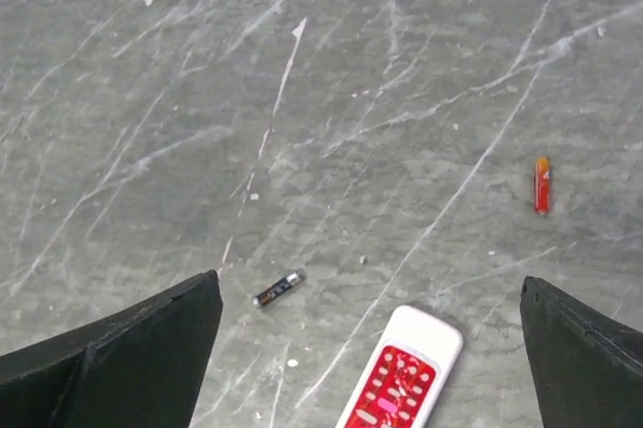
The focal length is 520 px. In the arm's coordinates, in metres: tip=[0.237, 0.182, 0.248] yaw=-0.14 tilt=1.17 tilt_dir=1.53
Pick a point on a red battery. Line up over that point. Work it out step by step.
Red battery: at (542, 185)
Going straight down, the gripper lands at: (456, 338)
Offset right in the image ≈ 0.067 m
Offset up in the image ≈ 0.110 m
Image right, in the arm's axes = (cos(yaw), sin(yaw)) = (cos(-0.14), sin(-0.14)) = (0.990, -0.140)
Image up, in the arm's axes = (-sin(yaw), cos(yaw)) = (0.140, 0.990)
Move = offset right × image right + offset up × image up = 0.067 × (0.990, -0.140) + 0.110 × (0.140, 0.990) = (0.082, 0.100) m
New position = tip + move = (0.237, 0.182) + (0.082, 0.100) = (0.319, 0.282) m
Length of the move = √(0.082² + 0.100²) = 0.129 m
Lined up before the move (within 0.02 m)? 0.129 ≥ 0.02, so no
